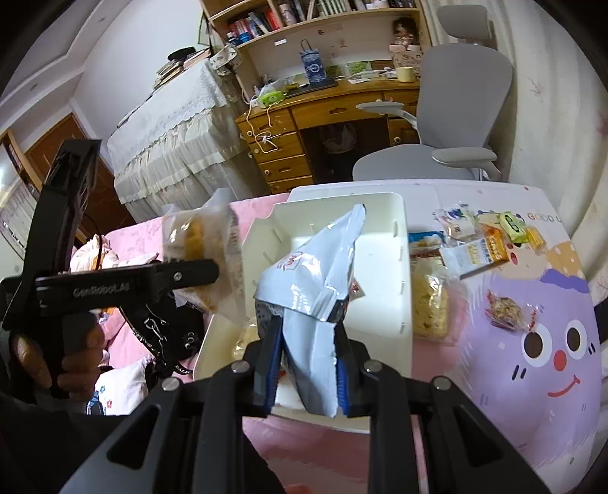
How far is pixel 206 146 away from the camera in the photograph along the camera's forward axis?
3.956 ft

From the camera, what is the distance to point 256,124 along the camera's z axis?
1134 mm

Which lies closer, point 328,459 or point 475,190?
point 328,459

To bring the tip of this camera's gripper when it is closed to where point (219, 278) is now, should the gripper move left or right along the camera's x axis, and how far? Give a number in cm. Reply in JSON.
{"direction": "left", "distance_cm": 6.8}

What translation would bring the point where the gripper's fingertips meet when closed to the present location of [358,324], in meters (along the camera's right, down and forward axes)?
(0.073, 0.051, 0.181)

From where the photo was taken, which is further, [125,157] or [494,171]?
[125,157]

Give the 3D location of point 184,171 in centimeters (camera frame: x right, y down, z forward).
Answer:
(-83.8, -62.3, 137.4)

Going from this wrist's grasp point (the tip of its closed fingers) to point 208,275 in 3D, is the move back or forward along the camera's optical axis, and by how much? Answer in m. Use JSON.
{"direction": "forward", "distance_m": 0.032}

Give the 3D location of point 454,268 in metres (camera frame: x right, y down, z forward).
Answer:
(0.220, 0.009, 0.292)

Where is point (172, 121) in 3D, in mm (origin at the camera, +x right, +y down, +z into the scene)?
(-901, -957, 1185)

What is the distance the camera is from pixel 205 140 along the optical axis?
1.173m

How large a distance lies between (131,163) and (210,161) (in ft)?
3.133

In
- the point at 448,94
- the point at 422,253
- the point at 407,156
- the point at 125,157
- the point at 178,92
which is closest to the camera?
the point at 422,253

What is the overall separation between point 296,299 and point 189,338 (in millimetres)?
523

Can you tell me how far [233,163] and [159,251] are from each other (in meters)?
0.757

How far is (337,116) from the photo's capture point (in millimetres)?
1033

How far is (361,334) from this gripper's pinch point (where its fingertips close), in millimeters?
197

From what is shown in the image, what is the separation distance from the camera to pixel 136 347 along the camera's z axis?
0.581 meters

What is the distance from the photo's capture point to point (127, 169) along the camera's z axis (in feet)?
4.989

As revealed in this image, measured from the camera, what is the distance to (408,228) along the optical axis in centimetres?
38.3

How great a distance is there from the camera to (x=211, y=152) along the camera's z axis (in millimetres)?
1238

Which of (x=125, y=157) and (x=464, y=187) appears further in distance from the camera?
(x=125, y=157)

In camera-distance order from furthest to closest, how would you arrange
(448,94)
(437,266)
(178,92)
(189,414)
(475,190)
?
(178,92), (448,94), (475,190), (437,266), (189,414)

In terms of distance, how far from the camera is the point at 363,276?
0.355m

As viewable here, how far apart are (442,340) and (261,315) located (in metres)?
0.254

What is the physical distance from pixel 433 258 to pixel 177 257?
330 mm
